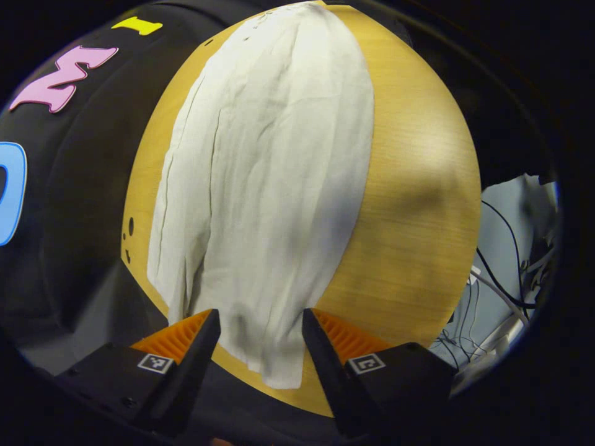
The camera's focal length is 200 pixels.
Given 30cm, is the wooden tabletop @ (x=417, y=204) nearer the camera than that?
=> Yep.
How far away from the viewer does the point at (x=135, y=245) sit? Roughly is fine.
=> About 36cm.
Quick one: depth of the point at (x=191, y=134)? Roughly is fine.
=> About 25cm.
